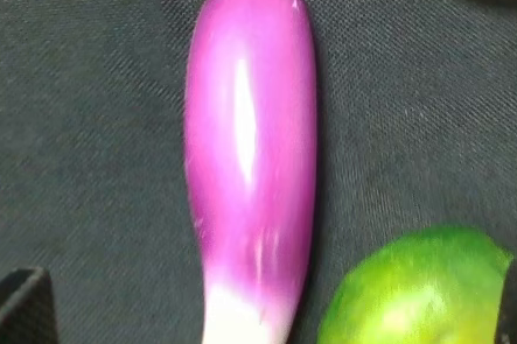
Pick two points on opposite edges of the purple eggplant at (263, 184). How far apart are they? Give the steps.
Actual size ≈ 4.8 cm
Edge pixels: (188, 184), (314, 184)
Size in the image = 314 − 188 = 126 px
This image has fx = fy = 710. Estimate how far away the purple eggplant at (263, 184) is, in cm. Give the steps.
Distance from the camera = focal length × actual size / size in the image = 710 × 4.8 / 126 = 27.0 cm
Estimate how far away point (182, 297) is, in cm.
28.7
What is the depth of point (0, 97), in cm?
28.4
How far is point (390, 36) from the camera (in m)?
0.302
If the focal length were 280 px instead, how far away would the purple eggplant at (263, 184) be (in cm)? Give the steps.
Distance from the camera = focal length × actual size / size in the image = 280 × 4.8 / 126 = 10.7 cm
